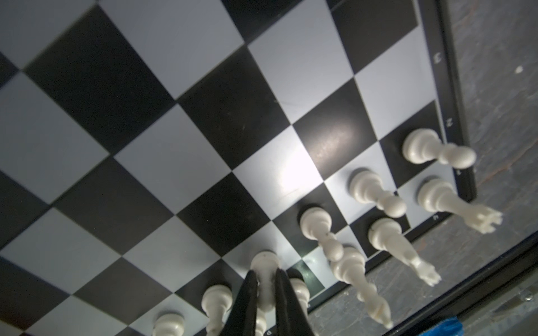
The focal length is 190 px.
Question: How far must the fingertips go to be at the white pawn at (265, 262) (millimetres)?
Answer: approximately 8 mm

